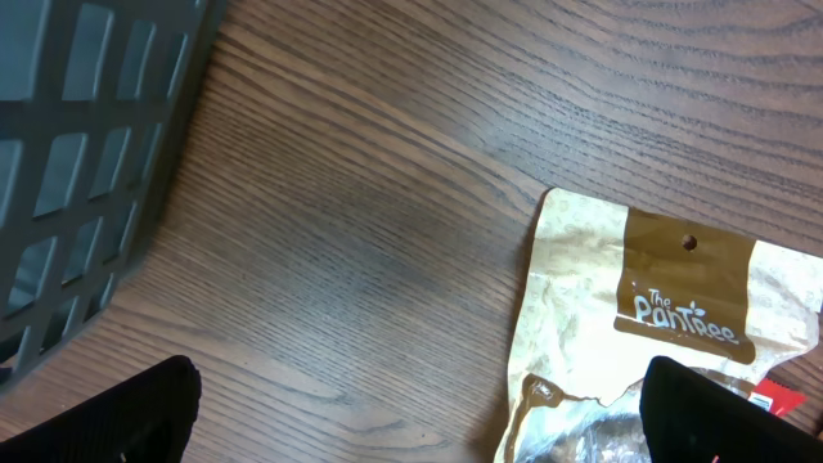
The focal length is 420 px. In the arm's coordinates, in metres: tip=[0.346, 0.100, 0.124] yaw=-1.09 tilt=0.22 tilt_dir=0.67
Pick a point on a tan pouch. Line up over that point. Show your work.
Tan pouch: pixel (652, 284)
Spot straight below the gripper: (422, 236)
Error right in the picture ~ 0.114 m
Error up in the picture ~ -0.018 m
Picture right, in the arm's axes = (cos(yaw), sin(yaw)) = (cos(-1.09), sin(-1.09)) = (0.462, -0.887)
Picture up, in the arm's axes = (-sin(yaw), cos(yaw)) = (0.887, 0.462)
Move = error right * picture right + error up * picture up = 0.114 * (0.462, -0.887) + (-0.018) * (0.887, 0.462) = (0.037, -0.109) m
Target = tip + move = (0.346, 0.100) + (0.037, -0.109) = (0.383, -0.009) m
Length of the move = sqrt(0.037**2 + (-0.109)**2) = 0.115 m
Lined up to begin with (within 0.02 m)? 0.115 >= 0.02, so no
